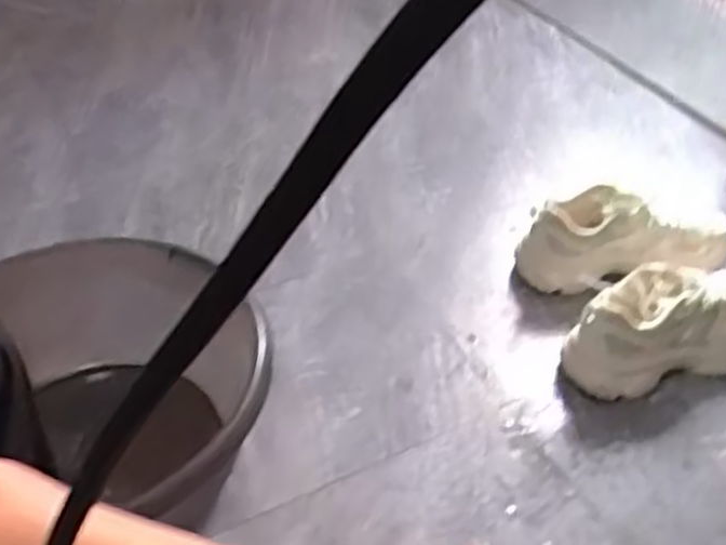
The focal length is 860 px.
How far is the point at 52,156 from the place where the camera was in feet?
4.559

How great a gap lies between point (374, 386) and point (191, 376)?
19.9cm

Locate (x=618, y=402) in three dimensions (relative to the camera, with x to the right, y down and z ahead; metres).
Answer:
(0.275, 0.140, 0.916)

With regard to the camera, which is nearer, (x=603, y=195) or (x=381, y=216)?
(x=603, y=195)

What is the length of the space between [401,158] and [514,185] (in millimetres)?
181

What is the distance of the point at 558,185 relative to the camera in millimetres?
1305

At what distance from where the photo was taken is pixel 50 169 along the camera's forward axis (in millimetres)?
1383

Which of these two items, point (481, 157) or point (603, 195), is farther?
point (481, 157)

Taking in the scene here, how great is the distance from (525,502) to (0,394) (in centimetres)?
57.1

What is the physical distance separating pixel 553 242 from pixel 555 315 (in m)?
0.090

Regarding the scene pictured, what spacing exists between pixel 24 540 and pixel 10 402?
121 millimetres

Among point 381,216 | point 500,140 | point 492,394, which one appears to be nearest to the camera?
point 492,394

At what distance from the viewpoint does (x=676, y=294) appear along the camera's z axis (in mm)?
927

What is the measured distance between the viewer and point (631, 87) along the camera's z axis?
1.508 metres

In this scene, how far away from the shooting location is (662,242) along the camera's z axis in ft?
3.367

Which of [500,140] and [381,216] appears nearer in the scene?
[381,216]

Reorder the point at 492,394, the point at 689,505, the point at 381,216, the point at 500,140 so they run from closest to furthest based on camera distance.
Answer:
the point at 689,505, the point at 492,394, the point at 381,216, the point at 500,140

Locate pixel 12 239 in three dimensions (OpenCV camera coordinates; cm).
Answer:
(-49.8, -4.7, 123.1)

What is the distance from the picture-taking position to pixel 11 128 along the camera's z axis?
4.922 feet

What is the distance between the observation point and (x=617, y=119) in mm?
1391

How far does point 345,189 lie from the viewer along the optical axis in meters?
1.255

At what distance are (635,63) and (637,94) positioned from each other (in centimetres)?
22.2

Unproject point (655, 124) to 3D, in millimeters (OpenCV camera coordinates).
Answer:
(462, -233, 1342)
